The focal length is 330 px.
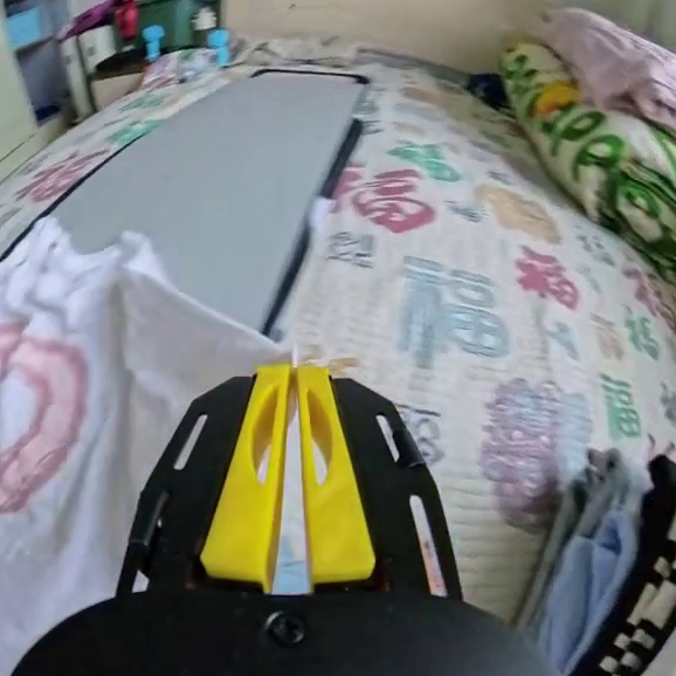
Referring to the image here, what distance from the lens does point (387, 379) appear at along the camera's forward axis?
466mm

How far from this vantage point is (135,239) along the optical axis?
53.7 cm

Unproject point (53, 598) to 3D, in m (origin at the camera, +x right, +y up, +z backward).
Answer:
(-0.328, -0.299, -0.211)

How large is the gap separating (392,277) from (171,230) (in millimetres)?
420

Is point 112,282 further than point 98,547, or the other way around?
point 112,282

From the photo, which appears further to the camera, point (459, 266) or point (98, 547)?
point (459, 266)

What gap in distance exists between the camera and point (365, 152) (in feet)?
2.899

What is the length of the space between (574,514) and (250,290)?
558mm

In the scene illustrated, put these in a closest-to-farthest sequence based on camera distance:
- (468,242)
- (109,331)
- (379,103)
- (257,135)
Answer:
(109,331) → (468,242) → (257,135) → (379,103)

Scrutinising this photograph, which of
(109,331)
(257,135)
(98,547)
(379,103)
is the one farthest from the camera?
(379,103)

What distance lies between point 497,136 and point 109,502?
5.791 feet

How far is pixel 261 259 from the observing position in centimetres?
54.4

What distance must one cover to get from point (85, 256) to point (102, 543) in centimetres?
51.0

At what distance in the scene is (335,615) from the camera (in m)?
0.042

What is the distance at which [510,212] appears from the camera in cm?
83.4

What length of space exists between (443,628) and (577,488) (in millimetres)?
470

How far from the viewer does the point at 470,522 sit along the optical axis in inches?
14.31

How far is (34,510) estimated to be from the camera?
26.2cm

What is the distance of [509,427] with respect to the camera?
0.449 meters

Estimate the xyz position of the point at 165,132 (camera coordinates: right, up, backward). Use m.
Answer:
(-0.526, 0.683, -0.873)

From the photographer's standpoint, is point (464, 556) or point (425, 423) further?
point (425, 423)

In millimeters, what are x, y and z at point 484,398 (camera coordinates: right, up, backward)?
(223, -85, -471)

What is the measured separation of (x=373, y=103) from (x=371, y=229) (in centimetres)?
95.2
